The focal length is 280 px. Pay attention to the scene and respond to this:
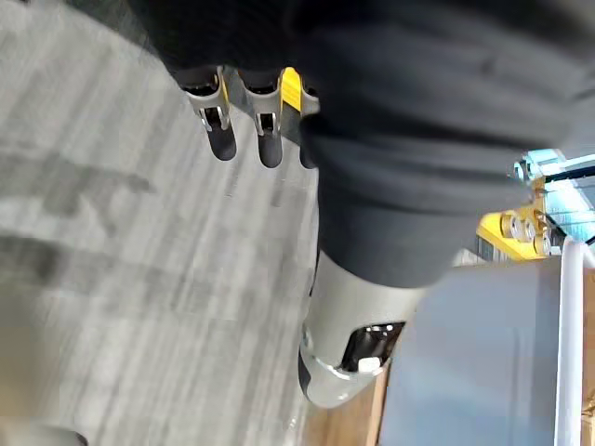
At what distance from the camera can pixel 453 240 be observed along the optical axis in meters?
0.059

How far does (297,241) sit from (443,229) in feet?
2.161

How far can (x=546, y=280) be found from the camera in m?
0.449

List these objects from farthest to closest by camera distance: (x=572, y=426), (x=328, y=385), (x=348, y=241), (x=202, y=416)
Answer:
(x=202, y=416) > (x=572, y=426) > (x=328, y=385) > (x=348, y=241)

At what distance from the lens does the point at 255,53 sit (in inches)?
2.57

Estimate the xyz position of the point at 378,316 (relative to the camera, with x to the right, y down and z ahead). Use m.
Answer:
(0.018, 0.021, 0.069)

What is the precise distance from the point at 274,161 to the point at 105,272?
1.415 feet

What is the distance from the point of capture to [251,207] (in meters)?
0.647

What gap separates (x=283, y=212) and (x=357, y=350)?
0.631 m

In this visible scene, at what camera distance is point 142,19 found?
6.7 cm

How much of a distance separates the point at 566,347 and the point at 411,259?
505 millimetres

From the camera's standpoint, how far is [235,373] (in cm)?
57.5

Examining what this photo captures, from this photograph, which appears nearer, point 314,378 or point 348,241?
point 348,241

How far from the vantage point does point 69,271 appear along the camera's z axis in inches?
17.48

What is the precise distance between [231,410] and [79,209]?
0.460 metres

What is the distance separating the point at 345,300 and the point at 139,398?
0.556 metres

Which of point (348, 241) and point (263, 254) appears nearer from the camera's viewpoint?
point (348, 241)

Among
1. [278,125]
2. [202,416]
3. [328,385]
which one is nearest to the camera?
[328,385]

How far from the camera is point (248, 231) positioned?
2.081 ft

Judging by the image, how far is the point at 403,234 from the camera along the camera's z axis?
59 millimetres

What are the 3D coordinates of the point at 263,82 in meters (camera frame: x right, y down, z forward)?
(-0.017, -0.062, 0.118)

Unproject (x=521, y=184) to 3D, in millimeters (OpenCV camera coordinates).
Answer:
(44, -9, 57)

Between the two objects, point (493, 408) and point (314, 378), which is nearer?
point (314, 378)
